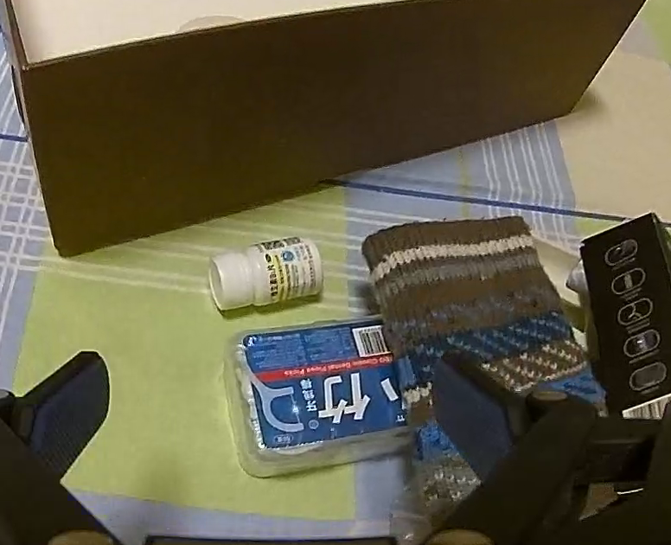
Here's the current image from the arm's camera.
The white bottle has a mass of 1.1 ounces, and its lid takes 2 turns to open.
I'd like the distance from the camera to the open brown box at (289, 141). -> 28.5 centimetres.
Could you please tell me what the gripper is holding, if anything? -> It doesn't appear to be holding anything.
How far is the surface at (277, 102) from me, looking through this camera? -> 25.4 centimetres.
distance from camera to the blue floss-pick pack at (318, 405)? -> 24.4 centimetres.
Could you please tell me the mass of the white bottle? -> The white bottle has a mass of 1.1 ounces.
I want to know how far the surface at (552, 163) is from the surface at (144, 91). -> 26.8 centimetres.
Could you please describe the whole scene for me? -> Several small items lie on a checked cloth in green, blue and beige, in front of a large dark brown open box. They include a white bottle, a clear plastic case with a blue label, a striped knitted item and a black box with icons on it. Dark gripper fingers show along the bottom of the view.
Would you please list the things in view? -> Brown box, white bottle, floss-pick case, striped knitted item, black box, checked cloth, gripper fingers.
